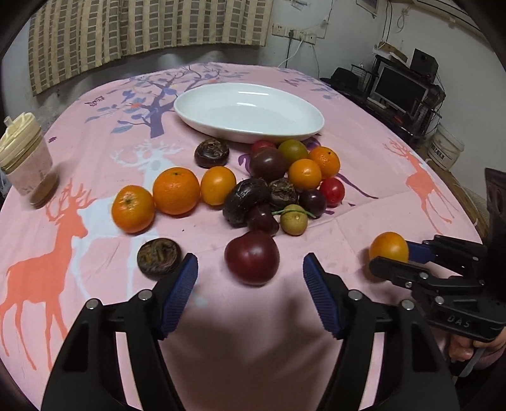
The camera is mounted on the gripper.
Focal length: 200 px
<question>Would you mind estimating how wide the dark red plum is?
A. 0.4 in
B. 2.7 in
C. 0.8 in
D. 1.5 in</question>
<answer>D.</answer>
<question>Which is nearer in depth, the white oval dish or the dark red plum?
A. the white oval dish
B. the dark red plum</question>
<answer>B.</answer>
